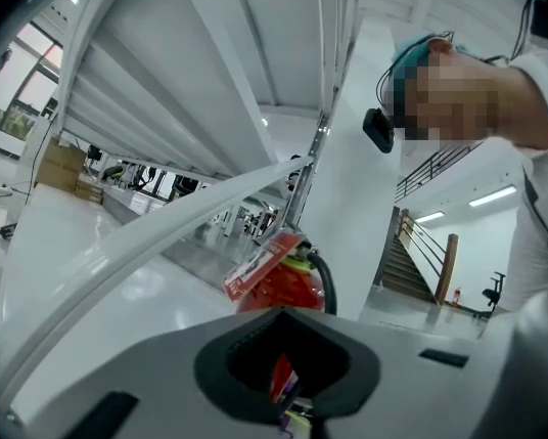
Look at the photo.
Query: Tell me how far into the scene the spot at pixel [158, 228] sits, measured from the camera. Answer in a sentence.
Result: The spot at pixel [158, 228] has a depth from the camera of 0.086 m.
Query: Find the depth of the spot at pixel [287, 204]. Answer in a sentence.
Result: The depth at the spot at pixel [287, 204] is 0.523 m.
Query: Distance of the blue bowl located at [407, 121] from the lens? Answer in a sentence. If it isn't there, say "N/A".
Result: N/A
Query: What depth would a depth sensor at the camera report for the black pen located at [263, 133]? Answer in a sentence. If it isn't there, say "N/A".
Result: N/A
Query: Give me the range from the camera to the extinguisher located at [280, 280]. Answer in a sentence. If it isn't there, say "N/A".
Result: The picture puts the extinguisher located at [280, 280] at a depth of 0.193 m.
